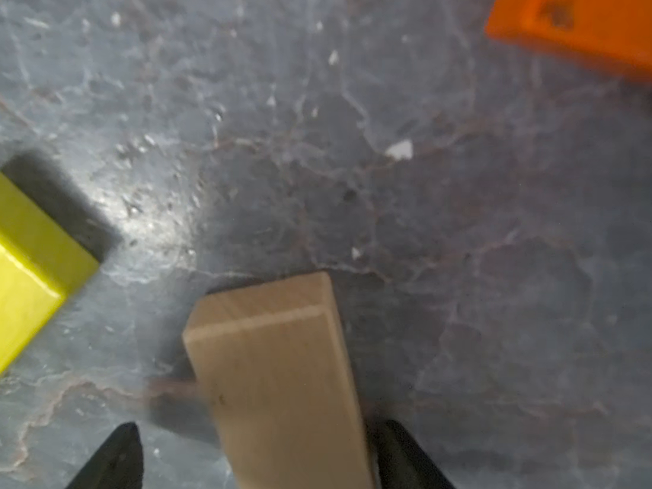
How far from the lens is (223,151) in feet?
0.259

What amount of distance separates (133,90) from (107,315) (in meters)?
0.052

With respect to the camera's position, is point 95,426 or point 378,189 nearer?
point 378,189

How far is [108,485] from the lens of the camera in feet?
0.228

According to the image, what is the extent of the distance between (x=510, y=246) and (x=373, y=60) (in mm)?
45

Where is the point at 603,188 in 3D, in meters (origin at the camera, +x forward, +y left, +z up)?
(0.085, -0.052, 0.010)

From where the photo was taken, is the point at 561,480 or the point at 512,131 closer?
the point at 512,131

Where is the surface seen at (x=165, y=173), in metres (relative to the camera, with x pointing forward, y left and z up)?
(0.080, 0.035, 0.014)

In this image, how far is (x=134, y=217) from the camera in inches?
3.27

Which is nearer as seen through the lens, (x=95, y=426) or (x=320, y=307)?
(x=320, y=307)

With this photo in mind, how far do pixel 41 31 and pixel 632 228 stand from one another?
0.398 ft

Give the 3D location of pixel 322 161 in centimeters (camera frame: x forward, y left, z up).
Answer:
(8.1, 0.1, 1.6)

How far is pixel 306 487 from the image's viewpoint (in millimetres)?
85

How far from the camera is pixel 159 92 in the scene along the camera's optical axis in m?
0.074

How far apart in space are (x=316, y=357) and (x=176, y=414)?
5.4 centimetres

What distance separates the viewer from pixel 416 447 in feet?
0.290

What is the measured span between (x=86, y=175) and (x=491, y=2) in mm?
83

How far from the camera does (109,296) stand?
91mm

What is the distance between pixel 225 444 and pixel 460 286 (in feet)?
0.192

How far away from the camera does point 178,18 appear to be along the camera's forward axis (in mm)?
69

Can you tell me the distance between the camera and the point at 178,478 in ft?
0.373
